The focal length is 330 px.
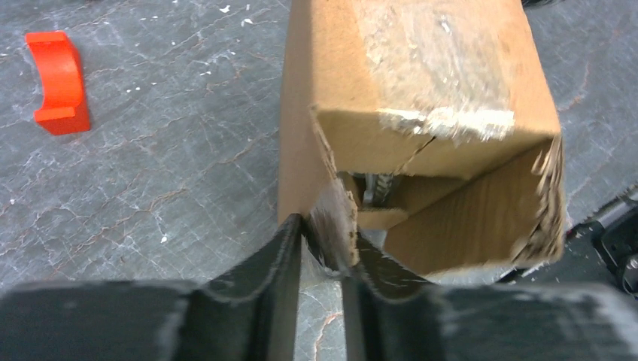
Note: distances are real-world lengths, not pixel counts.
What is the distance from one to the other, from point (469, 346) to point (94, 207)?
0.921 ft

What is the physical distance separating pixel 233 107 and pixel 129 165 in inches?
3.84

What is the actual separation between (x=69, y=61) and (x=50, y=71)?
1.5 centimetres

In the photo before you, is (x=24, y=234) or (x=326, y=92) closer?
(x=326, y=92)

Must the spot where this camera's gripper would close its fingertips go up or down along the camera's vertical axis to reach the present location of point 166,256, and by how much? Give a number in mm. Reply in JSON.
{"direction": "down", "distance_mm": 37}

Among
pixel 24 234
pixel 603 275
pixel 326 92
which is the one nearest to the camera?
pixel 326 92

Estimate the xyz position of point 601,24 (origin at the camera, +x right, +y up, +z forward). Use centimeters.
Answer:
(39.0, 22.1, 45.3)

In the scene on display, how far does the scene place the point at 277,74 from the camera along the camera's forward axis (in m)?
0.311

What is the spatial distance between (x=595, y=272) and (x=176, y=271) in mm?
391

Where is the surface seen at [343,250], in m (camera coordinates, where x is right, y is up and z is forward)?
(0.006, -0.020, 0.097)

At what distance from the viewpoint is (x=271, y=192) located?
275mm

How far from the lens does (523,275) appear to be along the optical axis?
0.305 meters

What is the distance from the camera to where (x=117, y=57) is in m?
0.280

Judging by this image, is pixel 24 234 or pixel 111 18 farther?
pixel 111 18

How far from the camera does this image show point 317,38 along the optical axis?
107 mm

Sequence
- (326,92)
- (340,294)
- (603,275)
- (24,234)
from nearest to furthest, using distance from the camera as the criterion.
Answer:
(340,294) < (326,92) < (24,234) < (603,275)

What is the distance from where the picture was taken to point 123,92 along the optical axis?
0.893 feet

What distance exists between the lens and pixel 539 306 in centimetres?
3.3

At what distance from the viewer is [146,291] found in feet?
0.112

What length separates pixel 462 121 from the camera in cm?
10.3

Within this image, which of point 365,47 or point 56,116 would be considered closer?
point 365,47

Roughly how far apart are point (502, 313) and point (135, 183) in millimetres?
276

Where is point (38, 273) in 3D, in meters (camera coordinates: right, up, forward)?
(-0.196, -0.063, 0.221)

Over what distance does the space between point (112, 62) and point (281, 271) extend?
28.7 centimetres

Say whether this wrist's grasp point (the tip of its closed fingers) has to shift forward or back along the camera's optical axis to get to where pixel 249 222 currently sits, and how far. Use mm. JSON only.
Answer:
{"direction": "forward", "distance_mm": 114}

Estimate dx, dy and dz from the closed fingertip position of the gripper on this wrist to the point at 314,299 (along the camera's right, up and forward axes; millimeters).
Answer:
(-6, -74, 106)

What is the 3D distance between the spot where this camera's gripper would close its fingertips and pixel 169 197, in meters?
0.160
